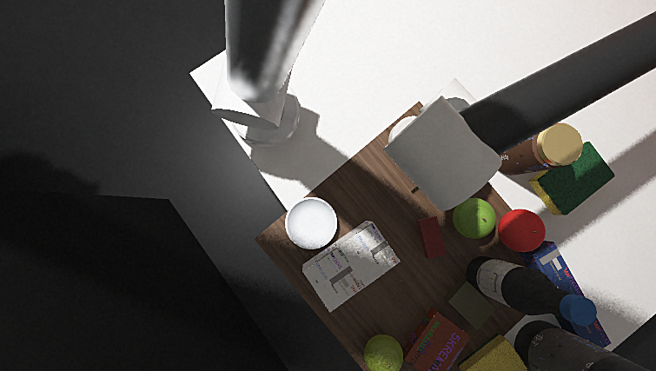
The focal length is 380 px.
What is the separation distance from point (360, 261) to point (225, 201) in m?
0.897

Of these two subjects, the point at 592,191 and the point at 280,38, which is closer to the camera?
the point at 280,38

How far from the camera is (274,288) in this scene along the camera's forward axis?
1342 millimetres

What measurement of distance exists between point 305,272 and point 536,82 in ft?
1.275

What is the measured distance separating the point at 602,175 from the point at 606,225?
9.4 cm

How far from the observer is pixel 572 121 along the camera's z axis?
2.179ft

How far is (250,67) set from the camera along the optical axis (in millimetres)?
321

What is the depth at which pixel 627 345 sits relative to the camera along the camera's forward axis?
1.405 m

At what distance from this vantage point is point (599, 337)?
23.80 inches

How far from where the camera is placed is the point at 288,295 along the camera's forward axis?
4.406 feet

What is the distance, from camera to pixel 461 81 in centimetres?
65.7

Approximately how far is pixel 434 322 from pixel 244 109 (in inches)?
17.24

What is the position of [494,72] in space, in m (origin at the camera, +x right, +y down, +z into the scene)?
(0.294, -0.200, 0.661)

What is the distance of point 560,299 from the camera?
0.427 metres

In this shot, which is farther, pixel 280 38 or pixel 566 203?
pixel 566 203

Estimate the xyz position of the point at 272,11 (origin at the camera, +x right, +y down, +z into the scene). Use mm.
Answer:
(-32, -101, 216)

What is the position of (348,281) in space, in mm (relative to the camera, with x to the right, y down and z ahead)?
(30, 140, 553)

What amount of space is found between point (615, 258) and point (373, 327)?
438 millimetres

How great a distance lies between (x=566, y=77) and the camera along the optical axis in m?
0.278

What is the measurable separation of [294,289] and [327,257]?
84.3 centimetres
